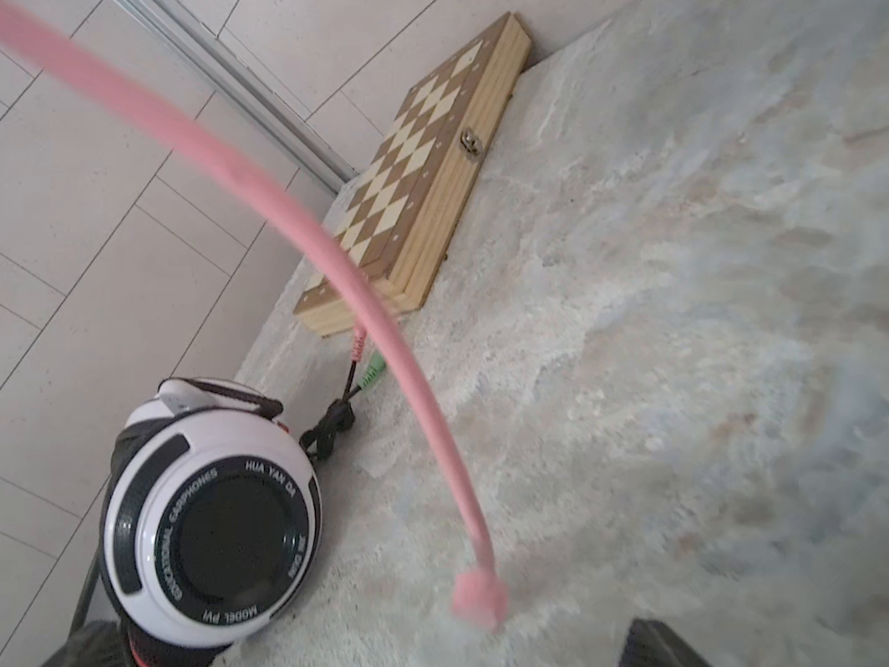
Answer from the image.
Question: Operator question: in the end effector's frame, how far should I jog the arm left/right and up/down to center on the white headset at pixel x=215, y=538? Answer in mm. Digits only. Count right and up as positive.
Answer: (-62, -91)

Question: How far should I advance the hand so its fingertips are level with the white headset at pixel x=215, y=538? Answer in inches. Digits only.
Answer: 4

